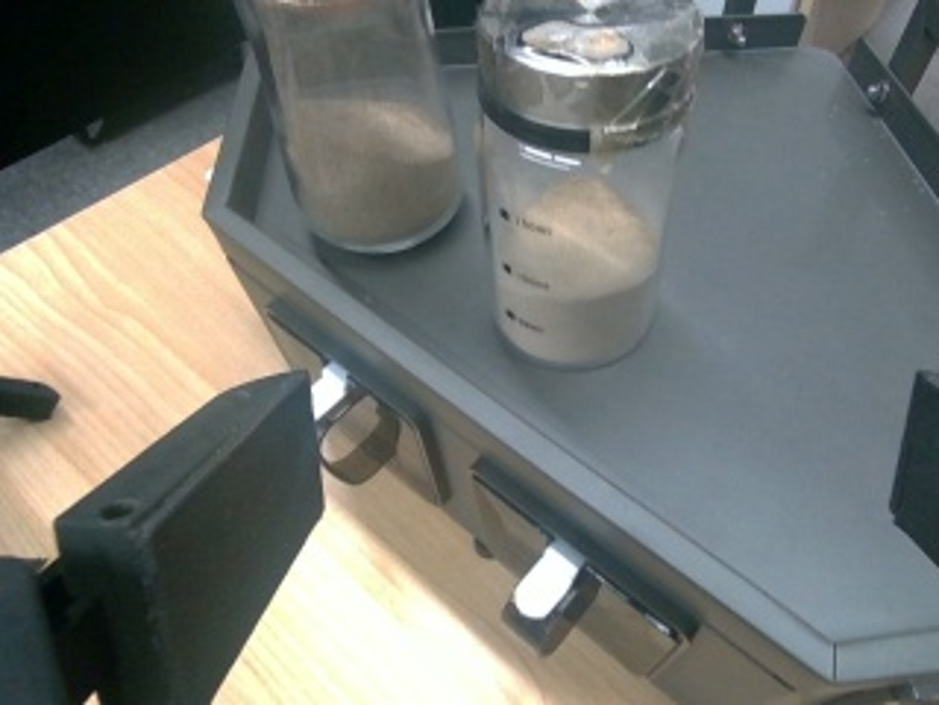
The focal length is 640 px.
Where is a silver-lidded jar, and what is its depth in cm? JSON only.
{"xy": [588, 63], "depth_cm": 13.1}
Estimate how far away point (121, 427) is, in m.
0.323
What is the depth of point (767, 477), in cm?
18.5
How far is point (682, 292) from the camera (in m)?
0.227
